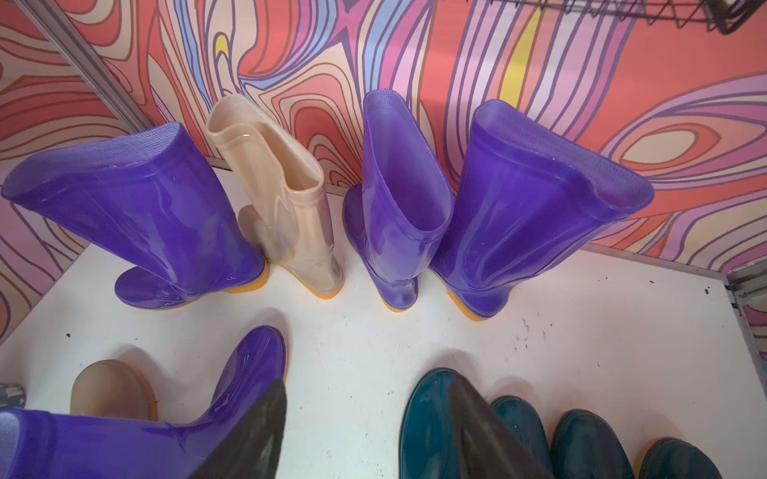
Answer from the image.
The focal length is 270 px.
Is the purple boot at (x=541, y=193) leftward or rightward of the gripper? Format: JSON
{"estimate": "right"}
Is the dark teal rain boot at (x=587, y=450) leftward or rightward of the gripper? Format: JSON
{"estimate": "right"}
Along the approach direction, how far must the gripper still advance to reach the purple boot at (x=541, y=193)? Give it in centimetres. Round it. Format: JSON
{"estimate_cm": 17}
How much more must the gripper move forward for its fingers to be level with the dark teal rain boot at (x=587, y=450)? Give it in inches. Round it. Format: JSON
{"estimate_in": 4}
